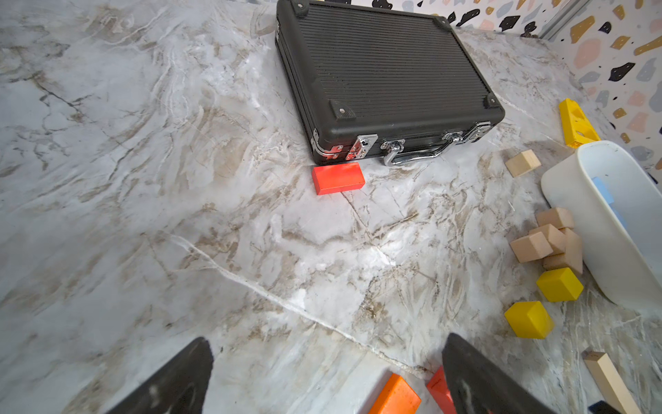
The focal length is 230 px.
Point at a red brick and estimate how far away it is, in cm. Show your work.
Position in the image: (338, 178)
Edge pixels: (313, 181), (363, 174)
Size in the image = sqrt((363 - 313)^2 + (181 - 174)^2) = 50 px
True size: about 6.4 cm
Distance from the camera = focal length * true size / size in the image = 230 * 6.4 / 50 = 29.4 cm
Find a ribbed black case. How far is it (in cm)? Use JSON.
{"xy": [387, 78], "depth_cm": 29.6}
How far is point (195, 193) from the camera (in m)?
0.24
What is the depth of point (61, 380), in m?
0.17
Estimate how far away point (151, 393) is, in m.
0.07
